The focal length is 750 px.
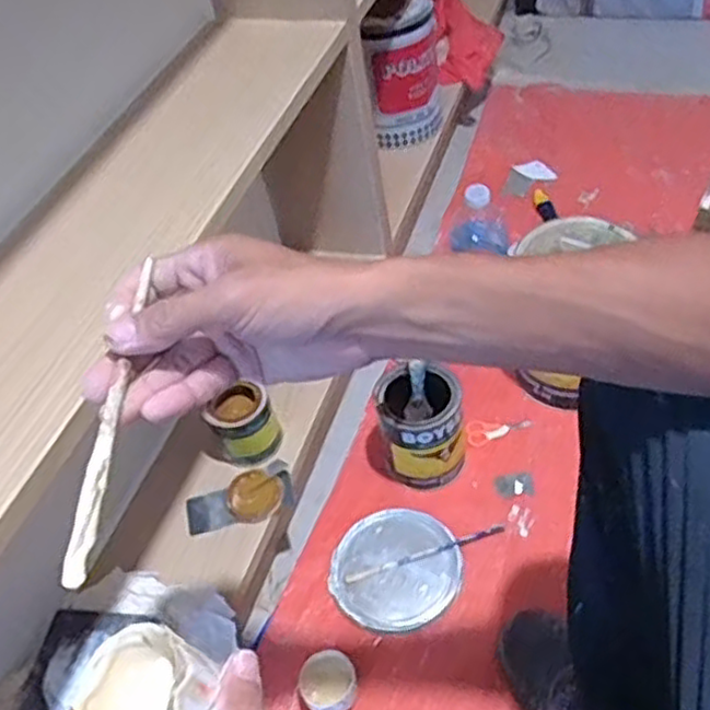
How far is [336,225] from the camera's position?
1089 millimetres

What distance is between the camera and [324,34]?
33.25 inches

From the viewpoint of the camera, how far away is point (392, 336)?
0.387m

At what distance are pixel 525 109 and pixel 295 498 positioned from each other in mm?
1007

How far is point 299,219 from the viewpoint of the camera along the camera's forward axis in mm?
1102

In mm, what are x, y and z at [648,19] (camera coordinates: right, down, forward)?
(709, -813, 1767)

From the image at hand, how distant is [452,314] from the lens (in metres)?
0.377

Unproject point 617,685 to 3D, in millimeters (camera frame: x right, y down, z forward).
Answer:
(216, 272, 603)

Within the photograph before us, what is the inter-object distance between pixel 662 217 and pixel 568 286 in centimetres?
103.2

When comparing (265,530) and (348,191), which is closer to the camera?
(265,530)

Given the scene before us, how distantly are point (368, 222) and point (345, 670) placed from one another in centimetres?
58.6

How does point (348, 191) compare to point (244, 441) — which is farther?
point (348, 191)

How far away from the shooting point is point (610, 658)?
610mm

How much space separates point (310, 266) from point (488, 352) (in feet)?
0.334

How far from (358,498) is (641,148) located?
0.944 metres

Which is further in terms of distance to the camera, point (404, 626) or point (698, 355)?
point (404, 626)

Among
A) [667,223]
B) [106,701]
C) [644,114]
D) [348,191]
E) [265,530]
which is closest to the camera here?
[106,701]

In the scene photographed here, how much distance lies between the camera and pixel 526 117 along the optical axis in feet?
4.872

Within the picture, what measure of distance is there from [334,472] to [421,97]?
0.635 meters

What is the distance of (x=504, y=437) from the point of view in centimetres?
98.6

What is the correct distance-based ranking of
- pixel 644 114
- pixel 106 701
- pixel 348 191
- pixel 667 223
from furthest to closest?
pixel 644 114, pixel 667 223, pixel 348 191, pixel 106 701

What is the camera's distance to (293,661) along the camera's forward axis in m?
0.832

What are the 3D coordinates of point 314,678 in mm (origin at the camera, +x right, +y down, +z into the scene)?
(-41, 336, 789)
